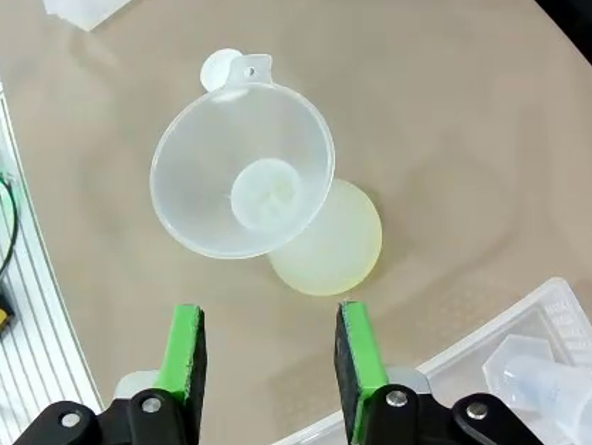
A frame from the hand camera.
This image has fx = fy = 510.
Camera-to-pixel (266, 111) range? Measure in inches.
11

Checking: how far is pixel (355, 333) from my camera right now? Measure in inches.
5

Which is closer to where the photo was taken from, pixel (314, 95) or pixel (22, 98)?
pixel (314, 95)

Depth estimate for pixel (307, 137), please. Measure in inches.
11

Using depth, how far is pixel (314, 95) from pixel (136, 401)? Measure in inches.
17

